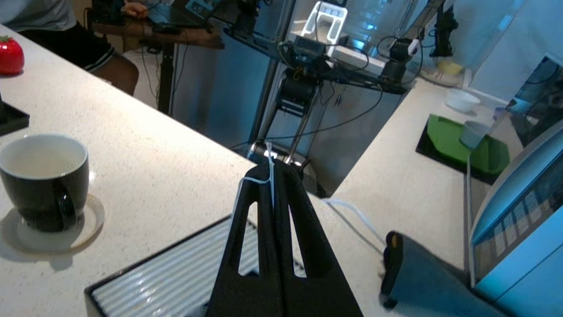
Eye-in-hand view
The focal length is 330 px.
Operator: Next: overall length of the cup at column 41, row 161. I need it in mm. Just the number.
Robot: 116
